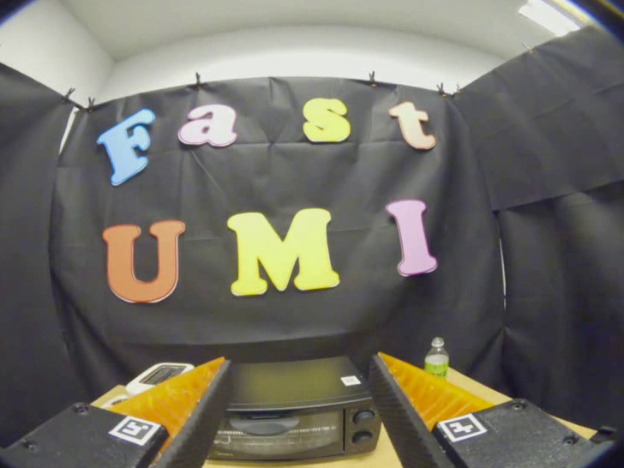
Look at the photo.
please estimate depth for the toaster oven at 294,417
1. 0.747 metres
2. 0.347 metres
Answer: 2
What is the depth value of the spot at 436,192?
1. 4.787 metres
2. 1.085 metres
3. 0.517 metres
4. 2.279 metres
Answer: 2
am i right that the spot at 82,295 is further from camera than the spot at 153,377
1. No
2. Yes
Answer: 2
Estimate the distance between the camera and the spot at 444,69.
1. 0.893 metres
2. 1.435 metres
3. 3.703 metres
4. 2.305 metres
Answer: 2
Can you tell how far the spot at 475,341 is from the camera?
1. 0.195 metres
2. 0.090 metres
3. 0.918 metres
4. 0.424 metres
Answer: 3
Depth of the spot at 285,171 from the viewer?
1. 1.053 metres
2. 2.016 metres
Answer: 1
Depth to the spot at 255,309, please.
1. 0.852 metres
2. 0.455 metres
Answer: 1
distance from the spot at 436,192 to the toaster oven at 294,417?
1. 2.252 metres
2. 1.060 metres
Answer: 2
